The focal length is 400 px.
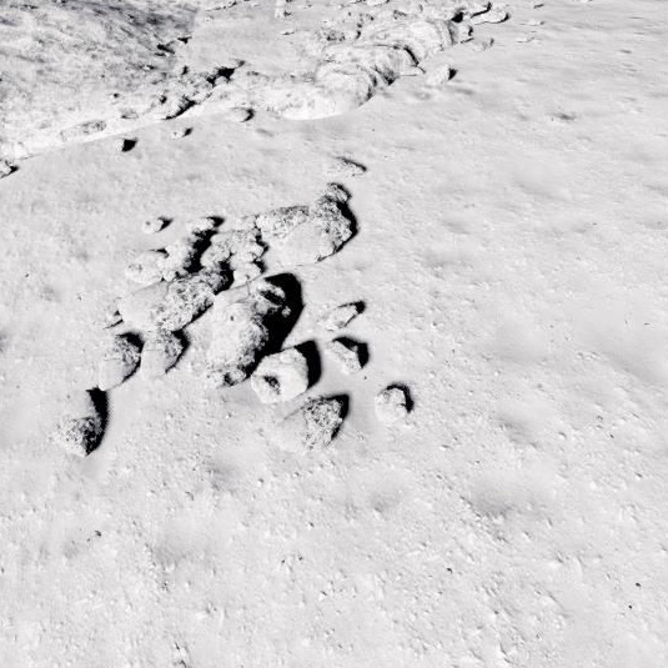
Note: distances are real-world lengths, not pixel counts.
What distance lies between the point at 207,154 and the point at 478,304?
871 centimetres

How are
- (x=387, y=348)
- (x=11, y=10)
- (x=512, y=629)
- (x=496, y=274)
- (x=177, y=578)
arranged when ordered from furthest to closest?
1. (x=11, y=10)
2. (x=496, y=274)
3. (x=387, y=348)
4. (x=177, y=578)
5. (x=512, y=629)

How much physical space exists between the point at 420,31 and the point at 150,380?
559 inches

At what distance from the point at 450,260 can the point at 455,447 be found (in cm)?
359

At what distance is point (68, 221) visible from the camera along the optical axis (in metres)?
10.2

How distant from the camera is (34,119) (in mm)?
13039

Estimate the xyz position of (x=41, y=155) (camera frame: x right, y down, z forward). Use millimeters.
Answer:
(-8871, -5450, 12654)

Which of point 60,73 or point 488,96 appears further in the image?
point 60,73

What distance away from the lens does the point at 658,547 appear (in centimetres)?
443

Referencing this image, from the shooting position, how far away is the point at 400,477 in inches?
212

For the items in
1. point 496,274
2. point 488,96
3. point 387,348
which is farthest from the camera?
point 488,96

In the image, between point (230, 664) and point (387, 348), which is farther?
point (387, 348)

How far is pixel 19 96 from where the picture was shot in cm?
1351

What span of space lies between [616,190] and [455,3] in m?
13.5

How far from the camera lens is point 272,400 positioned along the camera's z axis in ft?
20.3

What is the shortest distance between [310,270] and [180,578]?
532cm

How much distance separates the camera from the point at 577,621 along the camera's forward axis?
421 cm

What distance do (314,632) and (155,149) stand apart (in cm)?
1243

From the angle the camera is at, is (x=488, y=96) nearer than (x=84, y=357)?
No

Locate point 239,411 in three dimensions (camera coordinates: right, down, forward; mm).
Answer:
(-1471, 1217, 6376)

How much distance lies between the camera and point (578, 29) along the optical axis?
13.0m

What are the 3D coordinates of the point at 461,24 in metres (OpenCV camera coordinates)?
(4.67, -11.28, 14.24)

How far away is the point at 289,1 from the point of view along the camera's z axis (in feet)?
68.9
